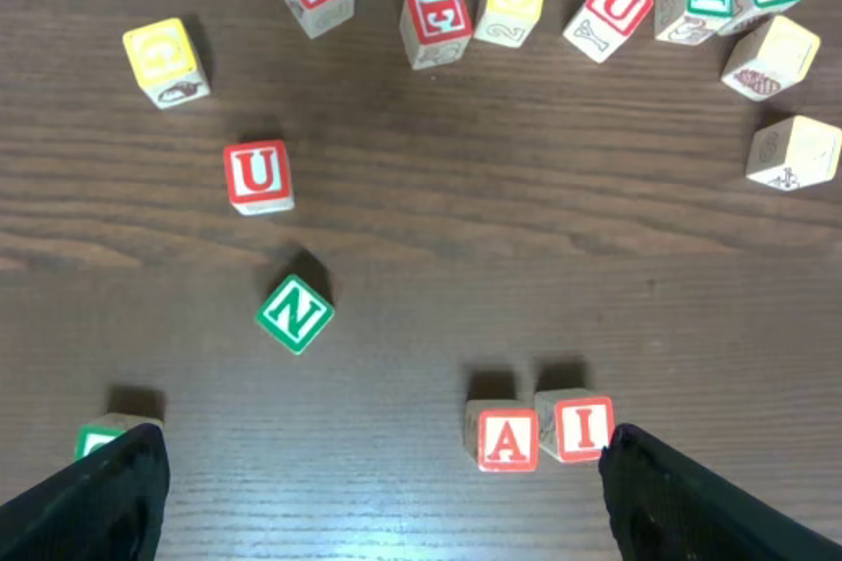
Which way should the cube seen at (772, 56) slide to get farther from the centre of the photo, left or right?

Right.

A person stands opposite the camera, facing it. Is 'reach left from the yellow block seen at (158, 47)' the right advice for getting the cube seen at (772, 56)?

Yes.

